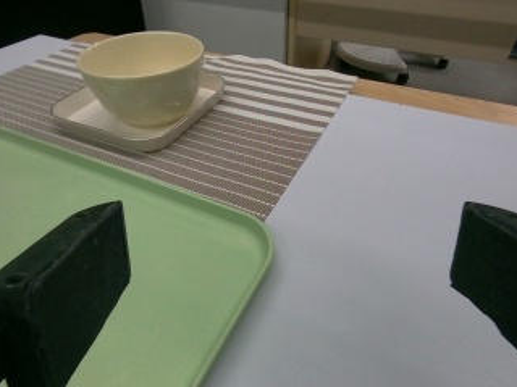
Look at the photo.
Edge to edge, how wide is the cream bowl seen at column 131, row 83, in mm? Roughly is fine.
Approx. 104 millimetres.
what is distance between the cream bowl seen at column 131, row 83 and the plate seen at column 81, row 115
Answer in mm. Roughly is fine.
Approx. 119 millimetres.
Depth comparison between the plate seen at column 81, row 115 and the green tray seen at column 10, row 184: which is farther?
The plate.
